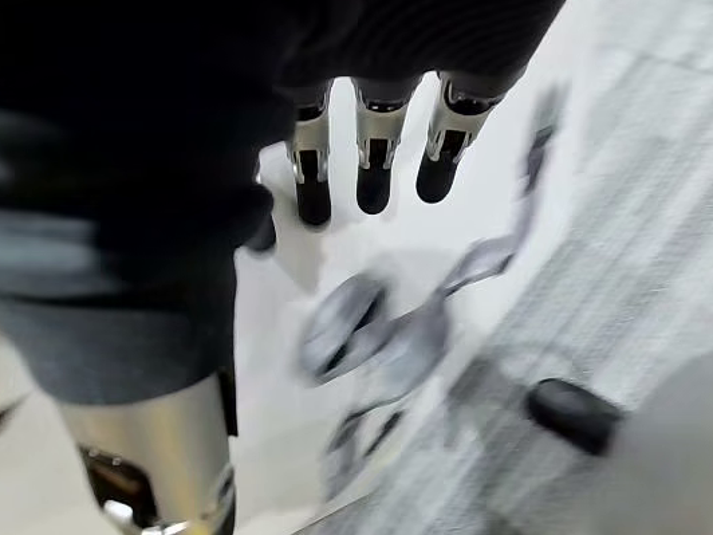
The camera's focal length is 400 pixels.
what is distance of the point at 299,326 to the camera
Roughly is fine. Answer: roughly 18 centimeters
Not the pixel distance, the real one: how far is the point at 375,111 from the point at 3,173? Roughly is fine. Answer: roughly 10 centimeters
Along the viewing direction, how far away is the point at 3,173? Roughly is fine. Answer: roughly 4 centimeters
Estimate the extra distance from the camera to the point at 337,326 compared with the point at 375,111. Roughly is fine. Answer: roughly 8 centimeters
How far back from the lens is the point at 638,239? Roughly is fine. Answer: roughly 51 centimeters
